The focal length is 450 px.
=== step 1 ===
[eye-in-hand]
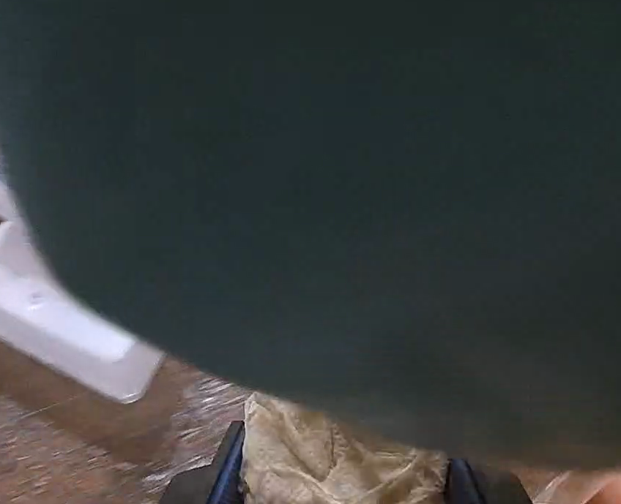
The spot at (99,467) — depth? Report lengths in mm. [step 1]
110
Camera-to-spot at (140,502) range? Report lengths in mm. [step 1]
106
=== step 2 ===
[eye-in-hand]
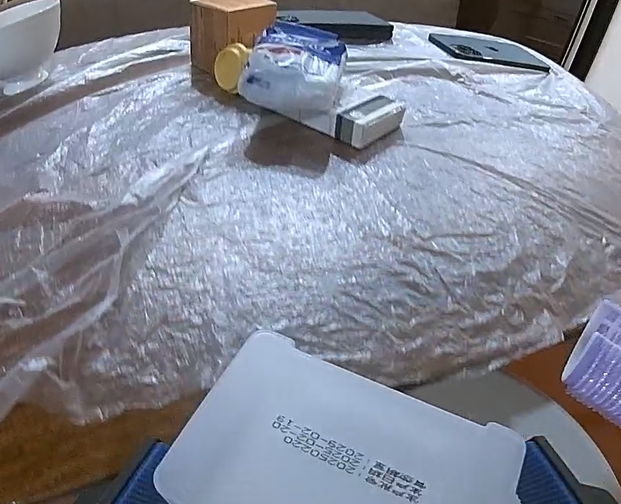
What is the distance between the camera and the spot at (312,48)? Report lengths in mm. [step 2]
254
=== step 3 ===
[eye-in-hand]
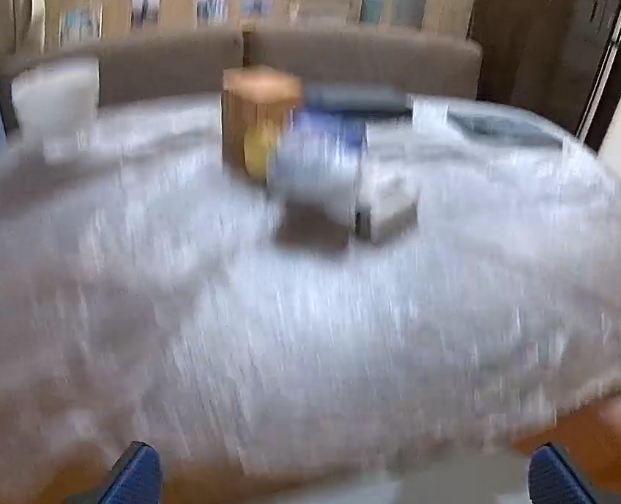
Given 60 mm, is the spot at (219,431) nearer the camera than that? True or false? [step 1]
false
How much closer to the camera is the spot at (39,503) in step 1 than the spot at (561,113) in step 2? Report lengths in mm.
262
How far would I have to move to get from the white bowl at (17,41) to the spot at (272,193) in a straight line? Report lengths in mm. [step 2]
266
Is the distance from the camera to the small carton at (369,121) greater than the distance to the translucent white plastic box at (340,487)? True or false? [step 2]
true
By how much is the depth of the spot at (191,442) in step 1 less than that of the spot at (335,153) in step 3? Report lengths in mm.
142
